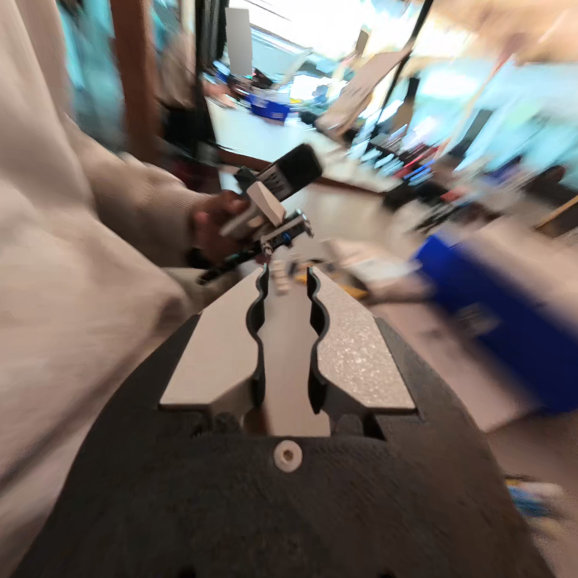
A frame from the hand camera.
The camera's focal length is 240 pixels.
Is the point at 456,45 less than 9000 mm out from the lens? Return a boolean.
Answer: True
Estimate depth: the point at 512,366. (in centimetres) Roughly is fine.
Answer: 31 cm, roughly.
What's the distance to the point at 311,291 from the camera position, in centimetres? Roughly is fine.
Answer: Close to 13 cm.
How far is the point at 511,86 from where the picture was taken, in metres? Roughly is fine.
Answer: That's 4.29 m.
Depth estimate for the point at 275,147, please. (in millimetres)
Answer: About 965 mm from the camera.
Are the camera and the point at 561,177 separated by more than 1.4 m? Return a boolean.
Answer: True
